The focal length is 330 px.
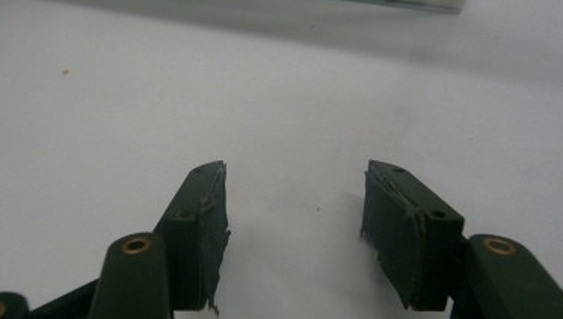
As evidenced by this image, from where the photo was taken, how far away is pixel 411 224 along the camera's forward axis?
0.070 m

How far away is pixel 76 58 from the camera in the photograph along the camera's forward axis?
198 millimetres

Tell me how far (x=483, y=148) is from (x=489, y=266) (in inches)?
3.04

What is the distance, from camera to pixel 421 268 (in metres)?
0.068

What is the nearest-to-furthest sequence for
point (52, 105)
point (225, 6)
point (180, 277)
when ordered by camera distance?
point (180, 277) < point (52, 105) < point (225, 6)

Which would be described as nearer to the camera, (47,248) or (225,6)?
(47,248)

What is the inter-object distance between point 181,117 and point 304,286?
3.79 inches

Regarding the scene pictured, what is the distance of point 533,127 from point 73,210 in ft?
0.607

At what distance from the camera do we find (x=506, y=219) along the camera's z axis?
0.108 meters

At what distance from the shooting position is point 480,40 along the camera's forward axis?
0.153m

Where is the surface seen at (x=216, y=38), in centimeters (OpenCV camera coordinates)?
(-3.7, -6.8, 18.5)

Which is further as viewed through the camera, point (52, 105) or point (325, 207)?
point (52, 105)

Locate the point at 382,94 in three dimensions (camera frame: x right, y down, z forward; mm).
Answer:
(44, -28, 144)

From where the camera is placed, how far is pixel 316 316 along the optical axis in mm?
100

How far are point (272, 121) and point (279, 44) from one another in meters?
0.052

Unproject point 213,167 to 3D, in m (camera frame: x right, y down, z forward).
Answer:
(-0.020, 0.002, 0.094)

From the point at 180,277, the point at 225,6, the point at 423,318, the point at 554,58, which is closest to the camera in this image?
the point at 180,277

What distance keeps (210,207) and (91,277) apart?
6.4cm

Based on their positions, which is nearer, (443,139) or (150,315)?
(150,315)

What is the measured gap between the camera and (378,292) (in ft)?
0.332

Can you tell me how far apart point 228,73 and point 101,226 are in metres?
0.092

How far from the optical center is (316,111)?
5.69 inches

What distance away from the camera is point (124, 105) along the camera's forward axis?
6.56 inches
